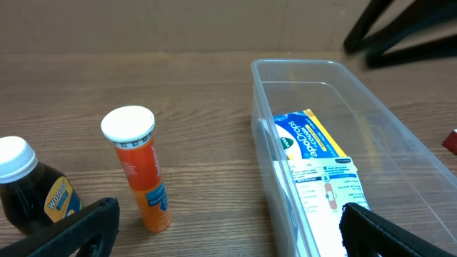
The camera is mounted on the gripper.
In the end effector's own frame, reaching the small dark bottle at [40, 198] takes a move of 146 millimetres left, 55 millimetres down and 65 millimetres forward.
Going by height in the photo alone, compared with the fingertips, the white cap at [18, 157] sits higher.
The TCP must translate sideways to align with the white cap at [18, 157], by 146 millimetres left.
